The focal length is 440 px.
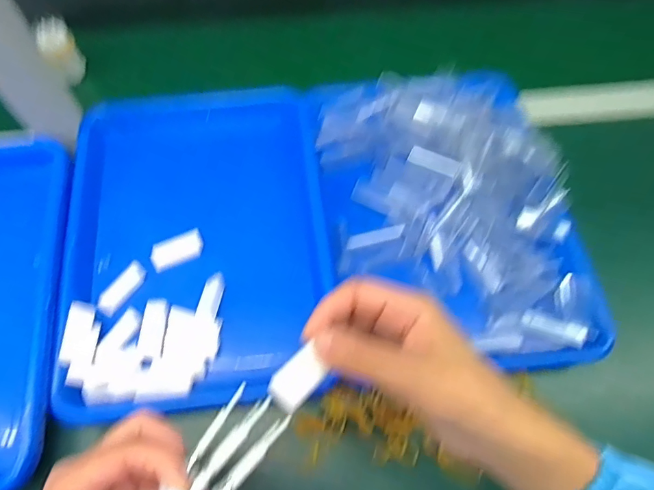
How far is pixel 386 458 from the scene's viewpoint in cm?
37.1

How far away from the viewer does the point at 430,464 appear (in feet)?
1.20

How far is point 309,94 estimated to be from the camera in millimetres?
511

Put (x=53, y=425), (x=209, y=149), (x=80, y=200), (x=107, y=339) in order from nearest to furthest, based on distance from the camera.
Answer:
(x=53, y=425)
(x=107, y=339)
(x=80, y=200)
(x=209, y=149)

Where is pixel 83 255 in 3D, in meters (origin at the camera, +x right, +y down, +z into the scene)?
(-0.236, 0.010, 0.414)

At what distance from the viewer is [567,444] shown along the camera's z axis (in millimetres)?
240

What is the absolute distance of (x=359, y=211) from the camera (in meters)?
0.46

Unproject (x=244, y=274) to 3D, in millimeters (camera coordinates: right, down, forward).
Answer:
(-84, 30, 441)

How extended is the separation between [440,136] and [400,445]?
0.990 ft

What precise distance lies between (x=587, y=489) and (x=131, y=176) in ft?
1.52

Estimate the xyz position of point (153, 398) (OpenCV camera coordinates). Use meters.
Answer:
(-0.146, 0.129, 0.362)

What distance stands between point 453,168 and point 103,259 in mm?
364

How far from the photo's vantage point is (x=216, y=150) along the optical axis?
0.49m

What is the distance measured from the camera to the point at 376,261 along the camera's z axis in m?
0.43

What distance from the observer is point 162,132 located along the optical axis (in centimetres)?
48.5

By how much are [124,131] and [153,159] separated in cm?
4.5

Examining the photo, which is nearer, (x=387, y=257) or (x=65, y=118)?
(x=387, y=257)

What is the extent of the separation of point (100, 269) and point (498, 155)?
41.2cm

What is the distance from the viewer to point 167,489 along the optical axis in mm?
225

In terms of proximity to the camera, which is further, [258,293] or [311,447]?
[258,293]

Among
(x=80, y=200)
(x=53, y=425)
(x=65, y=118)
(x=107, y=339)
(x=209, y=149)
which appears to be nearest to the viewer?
(x=53, y=425)

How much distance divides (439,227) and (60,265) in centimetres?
36.1

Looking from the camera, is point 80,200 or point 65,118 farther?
point 65,118
